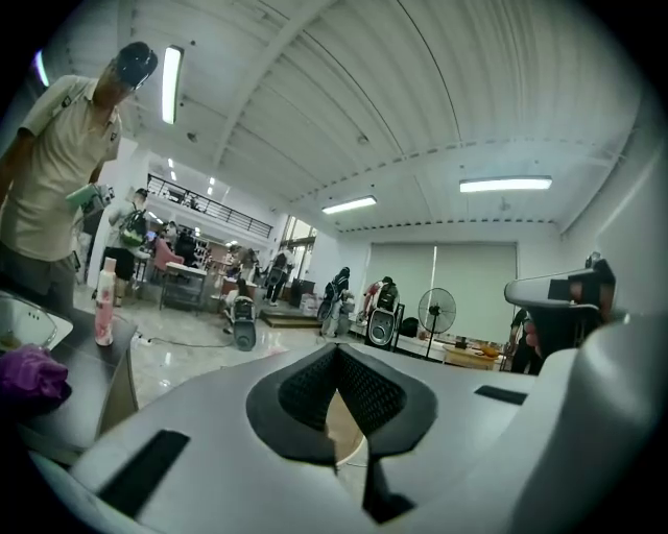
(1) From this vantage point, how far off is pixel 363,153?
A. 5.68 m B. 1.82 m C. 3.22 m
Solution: B
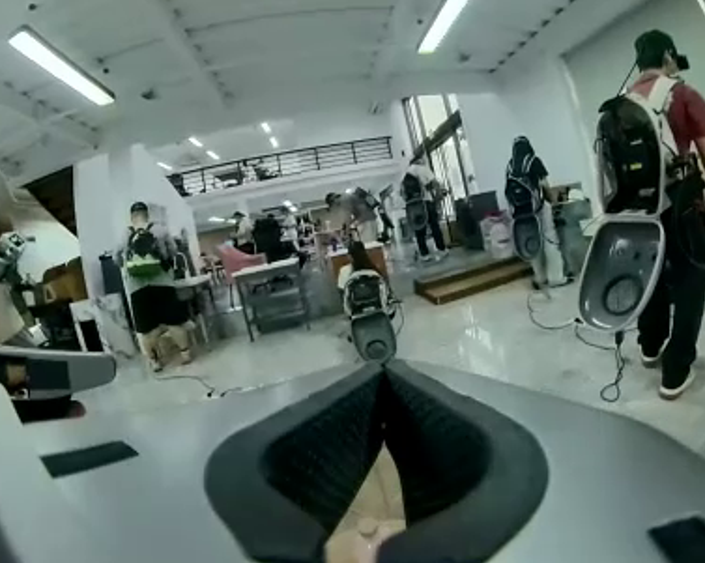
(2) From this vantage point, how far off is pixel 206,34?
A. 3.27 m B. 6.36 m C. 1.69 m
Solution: C
